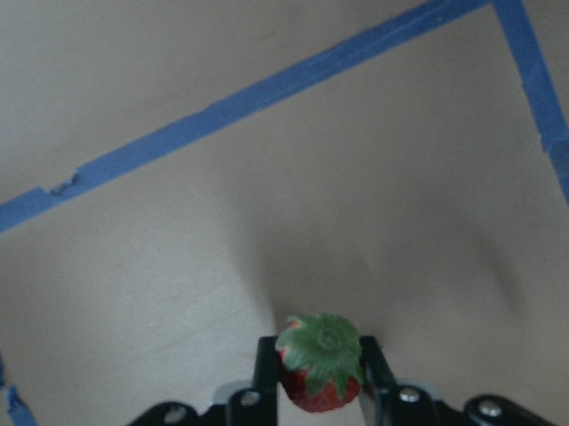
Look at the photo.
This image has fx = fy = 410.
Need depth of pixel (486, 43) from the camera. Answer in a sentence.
It's roughly 0.154 meters from the lens.

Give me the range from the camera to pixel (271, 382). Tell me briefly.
Looks like 0.124 meters.

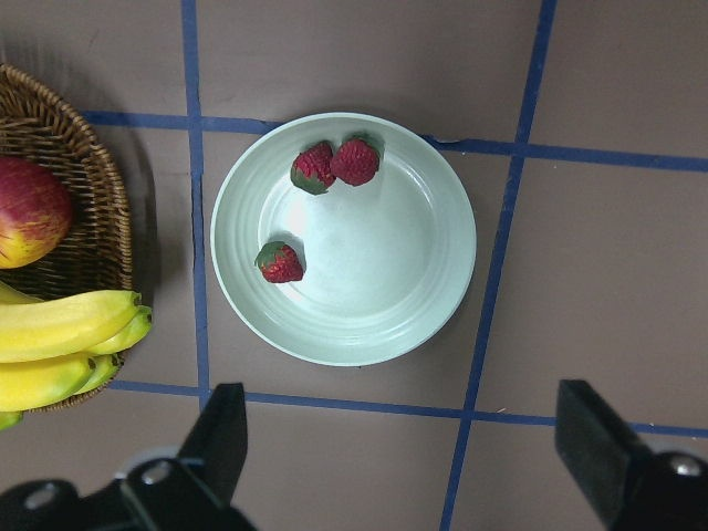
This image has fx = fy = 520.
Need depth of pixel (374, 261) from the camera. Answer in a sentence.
It's roughly 0.406 meters from the lens.

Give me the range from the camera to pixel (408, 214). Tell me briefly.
Looks like 0.390 meters.

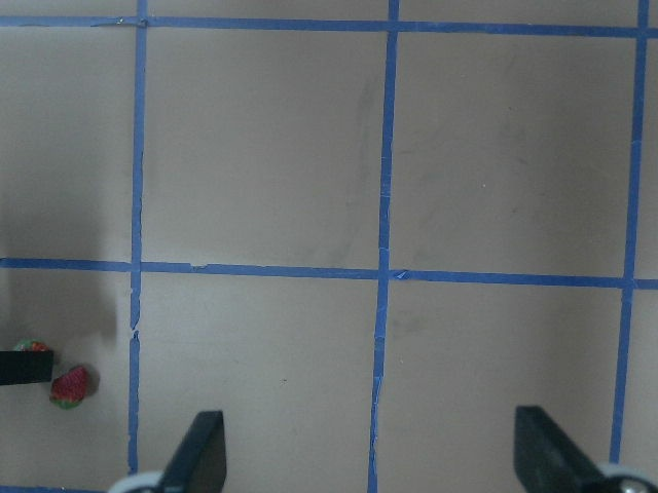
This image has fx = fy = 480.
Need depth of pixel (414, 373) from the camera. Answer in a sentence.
It's roughly 0.473 meters from the lens.

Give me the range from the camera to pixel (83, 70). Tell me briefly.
Looks like 0.462 meters.

